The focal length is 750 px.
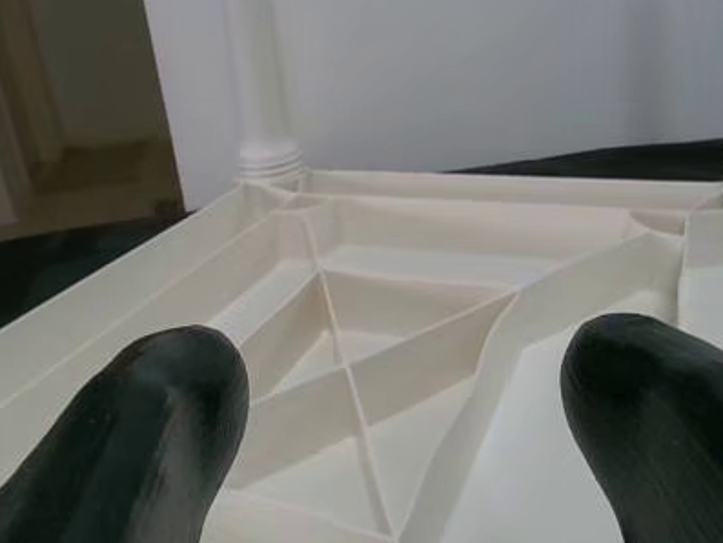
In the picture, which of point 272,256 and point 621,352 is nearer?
point 621,352

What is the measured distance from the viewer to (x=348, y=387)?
0.287 meters

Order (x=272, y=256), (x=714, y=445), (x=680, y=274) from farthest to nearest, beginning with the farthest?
(x=272, y=256), (x=680, y=274), (x=714, y=445)

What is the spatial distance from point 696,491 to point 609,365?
0.022m

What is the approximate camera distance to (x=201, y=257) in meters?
0.435

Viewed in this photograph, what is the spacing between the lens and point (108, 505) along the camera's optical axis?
6.1cm

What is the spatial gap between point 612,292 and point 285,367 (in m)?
0.158

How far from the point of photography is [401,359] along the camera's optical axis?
0.993 ft

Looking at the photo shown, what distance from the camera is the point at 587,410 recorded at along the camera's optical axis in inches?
3.77

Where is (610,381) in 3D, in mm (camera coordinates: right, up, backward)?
(30, -13, -90)

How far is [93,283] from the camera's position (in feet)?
1.233

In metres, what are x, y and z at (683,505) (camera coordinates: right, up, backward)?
(0.032, -0.023, -0.073)

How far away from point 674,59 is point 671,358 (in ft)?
1.783

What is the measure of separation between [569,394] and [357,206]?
370 mm

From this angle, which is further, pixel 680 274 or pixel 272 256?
pixel 272 256

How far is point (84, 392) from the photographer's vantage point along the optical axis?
2.95 inches

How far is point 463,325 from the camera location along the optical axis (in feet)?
1.047

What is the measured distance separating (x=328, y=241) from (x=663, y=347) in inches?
15.30

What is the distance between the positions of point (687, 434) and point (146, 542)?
5.2 centimetres

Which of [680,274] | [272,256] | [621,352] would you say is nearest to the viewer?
[621,352]

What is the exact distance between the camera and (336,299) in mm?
383

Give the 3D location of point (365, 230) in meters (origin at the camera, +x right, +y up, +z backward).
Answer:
(0.002, 0.025, -0.468)
